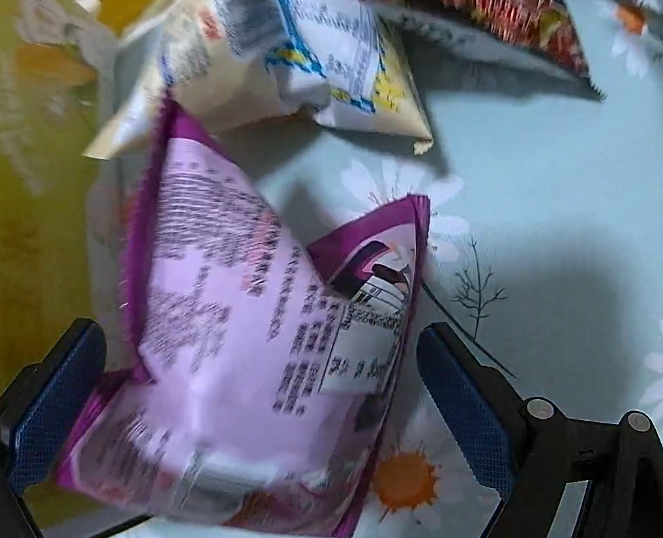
Measured point to point, the purple packet near (256, 336) and the bench near (589, 239) are 0.132 m apart.
Measured point to point, the point at (429, 406) and the point at (111, 199) are 0.172 m apart.
Measured point to point, the point at (212, 374) and the point at (152, 109) are 0.085 m apart.
